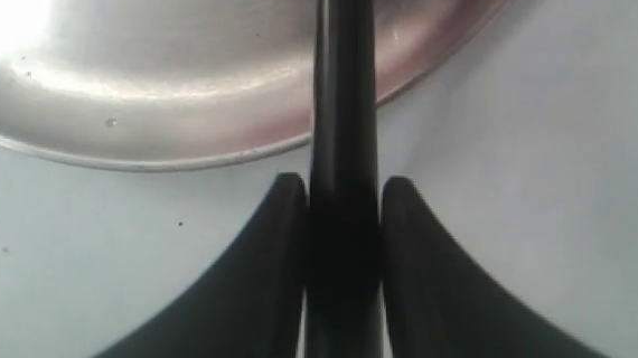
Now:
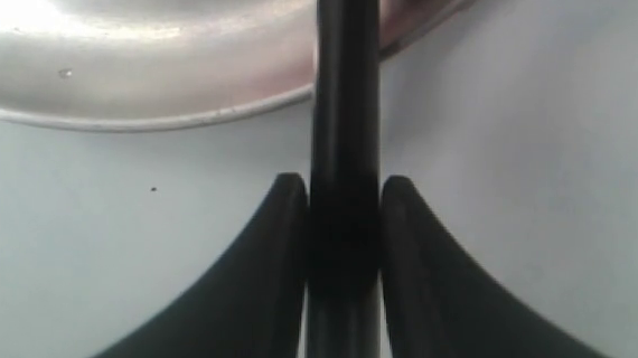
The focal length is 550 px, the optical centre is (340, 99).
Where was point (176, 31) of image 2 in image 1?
[206, 86]
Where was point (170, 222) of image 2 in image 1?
[194, 254]
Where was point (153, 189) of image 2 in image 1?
[180, 224]
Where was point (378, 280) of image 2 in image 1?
[380, 290]
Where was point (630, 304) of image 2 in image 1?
[604, 324]
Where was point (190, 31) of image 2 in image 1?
[218, 86]
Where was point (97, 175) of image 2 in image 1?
[132, 213]
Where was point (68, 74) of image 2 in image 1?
[114, 123]
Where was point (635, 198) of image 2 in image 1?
[600, 226]
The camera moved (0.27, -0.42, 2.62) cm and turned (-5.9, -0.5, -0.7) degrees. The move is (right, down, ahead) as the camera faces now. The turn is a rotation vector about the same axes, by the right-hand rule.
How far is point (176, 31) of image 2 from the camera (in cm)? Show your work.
Match in image 1: (206, 86)
Lens distortion: small
With the camera's turn undone = (206, 86) rotated by (5.9, 0.5, 0.7) degrees = (211, 27)
Shift in x = 211 - 176 = 35 px
Pixels from centre = 211 - 340 = -129 px
Depth = (focal length * move right - pixels from centre * move ahead) / shift = (550 * 0.27 - (-129) * 2.62) / 35 = (148.5 - (-337.98)) / 35 = 486.48 / 35 = 13.9 cm
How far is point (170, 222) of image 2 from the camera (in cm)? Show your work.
Match in image 1: (194, 254)
Lens distortion: small
With the camera's turn undone = (194, 254) rotated by (5.9, 0.5, 0.7) degrees = (201, 192)
Shift in x = 201 - 170 = 31 px
Pixels from centre = 201 - 340 = -139 px
Depth = (focal length * move right - pixels from centre * move ahead) / shift = (550 * 0.27 - (-139) * 2.62) / 31 = (148.5 - (-364.18)) / 31 = 512.68 / 31 = 16.5 cm
